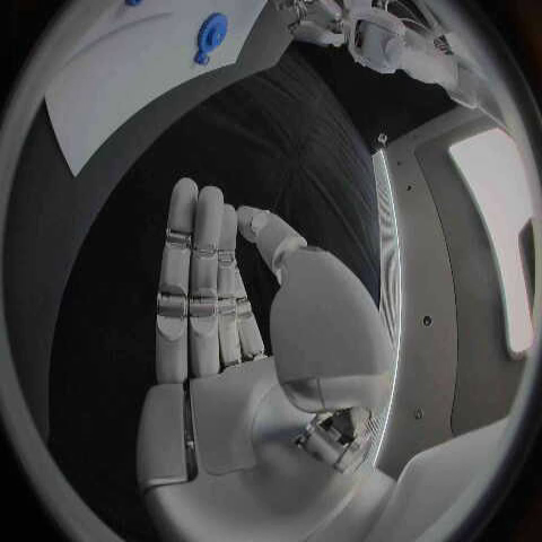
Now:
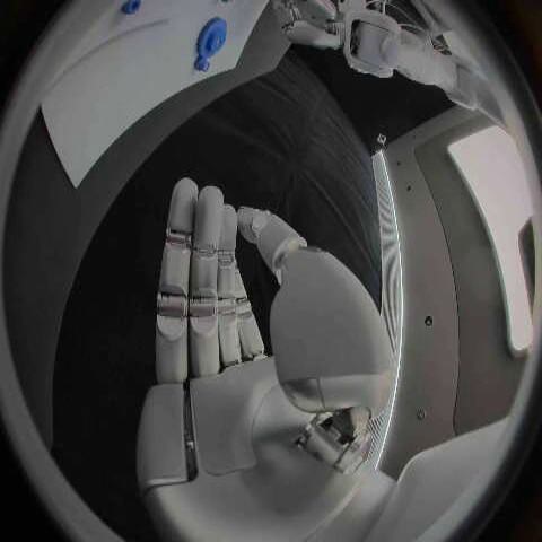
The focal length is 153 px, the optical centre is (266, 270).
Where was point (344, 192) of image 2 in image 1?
[345, 191]
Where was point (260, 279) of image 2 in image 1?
[259, 277]
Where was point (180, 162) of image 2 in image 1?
[178, 158]
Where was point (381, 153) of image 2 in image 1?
[381, 151]
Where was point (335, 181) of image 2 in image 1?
[336, 179]
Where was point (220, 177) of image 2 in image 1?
[220, 176]
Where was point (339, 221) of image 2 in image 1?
[339, 220]
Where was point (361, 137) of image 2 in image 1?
[362, 135]
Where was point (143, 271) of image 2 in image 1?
[141, 269]
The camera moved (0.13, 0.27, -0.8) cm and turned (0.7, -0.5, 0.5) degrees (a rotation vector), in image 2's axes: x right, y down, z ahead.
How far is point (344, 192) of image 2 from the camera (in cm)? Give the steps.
Same point in image 1: (345, 191)
Lens distortion: too large to triangulate
Estimated depth ≈ 113.2 cm
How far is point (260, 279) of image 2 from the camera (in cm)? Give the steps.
Same point in image 1: (259, 277)
Lens distortion: small
Without the rotation = (259, 277) rotated by (-0.7, 0.5, -0.5) degrees = (260, 279)
Shift in x = 260 − 260 = 0 px, too small to triangulate
Estimated depth ≈ 64.0 cm
